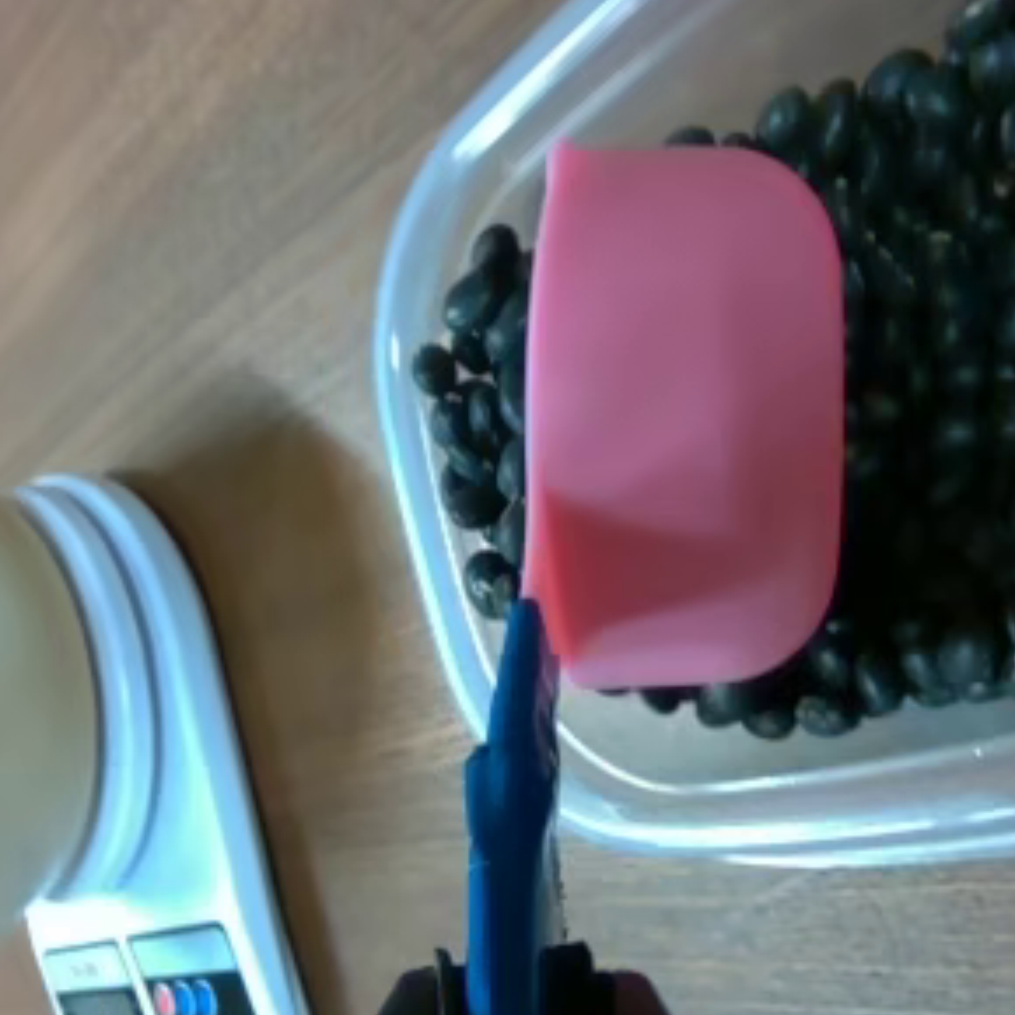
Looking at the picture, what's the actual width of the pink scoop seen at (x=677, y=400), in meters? approximately 0.037 meters
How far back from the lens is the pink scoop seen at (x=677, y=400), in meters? approximately 0.127 meters
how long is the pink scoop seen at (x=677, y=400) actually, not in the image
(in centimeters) approximately 6.5 centimeters
